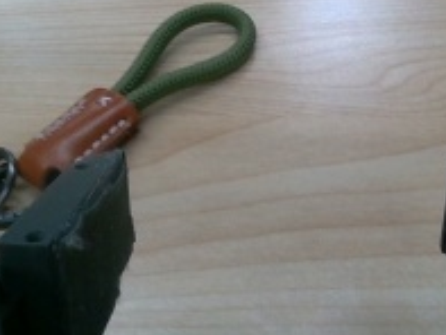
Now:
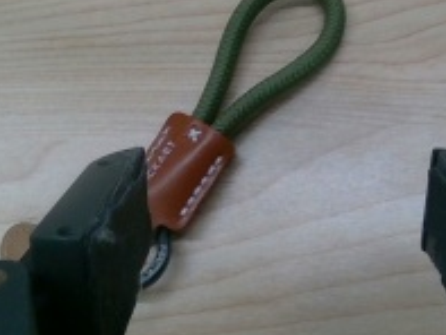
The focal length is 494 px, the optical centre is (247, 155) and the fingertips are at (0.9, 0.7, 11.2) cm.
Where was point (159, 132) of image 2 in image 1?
[75, 103]
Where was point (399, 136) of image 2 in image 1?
[293, 124]
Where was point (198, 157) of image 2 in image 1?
[106, 119]
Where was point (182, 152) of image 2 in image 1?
[92, 115]
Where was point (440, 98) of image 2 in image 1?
[330, 98]
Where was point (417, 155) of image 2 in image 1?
[309, 137]
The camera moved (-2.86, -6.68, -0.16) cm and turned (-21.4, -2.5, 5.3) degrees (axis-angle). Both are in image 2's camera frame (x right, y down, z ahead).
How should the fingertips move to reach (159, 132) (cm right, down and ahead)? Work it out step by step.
Same point in image 1: (75, 103)
Lens distortion: small
Corrected for the turn = (75, 103) rotated by (21.4, 2.5, -5.3) degrees = (68, -81)
Parallax in y = -81 - 132 = -213 px
Pixels from centre = -81 - 155 = -236 px
Depth = (focal length · move down - pixels from centre · move ahead) / parallax = (494 · (-6.68) - (-236) · (-0.16)) / (-213) = (-3299.92 - 37.76) / (-213) = -3337.68 / (-213) = 15.7 cm
Right of the camera = (x - centre x) · depth / focal length = (159 - 247) · 15.7 / 494 = -2.8 cm
Down from the camera = (y - centre y) · depth / focal length = (132 - 155) · 15.7 / 494 = -0.7 cm
From the fingertips = (right, down, depth) - fingertips = (-2.8, -0.7, 15.7) - (0.9, 0.7, 11.2) = (-3.7, -1.4, 4.5) cm
Between the fingers? no
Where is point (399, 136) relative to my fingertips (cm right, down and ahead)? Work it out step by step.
Same point in image 1: (293, 124)
Lens distortion: small
Corrected for the turn = (293, 124) rotated by (21.4, 2.5, -5.3) degrees = (308, -82)
Parallax in y = -82 - 136 = -218 px
Pixels from centre = -82 - 155 = -237 px
Depth = (focal length · move down - pixels from centre · move ahead) / parallax = (494 · (-6.68) - (-237) · (-0.16)) / (-218) = (-3299.92 - 37.92) / (-218) = -3337.84 / (-218) = 15.3 cm
Right of the camera = (x - centre x) · depth / focal length = (399 - 247) · 15.3 / 494 = 4.7 cm
Down from the camera = (y - centre y) · depth / focal length = (136 - 155) · 15.3 / 494 = -0.6 cm
From the fingertips = (right, down, depth) - fingertips = (4.7, -0.6, 15.3) - (0.9, 0.7, 11.2) = (3.8, -1.3, 4.1) cm
Between the fingers? no
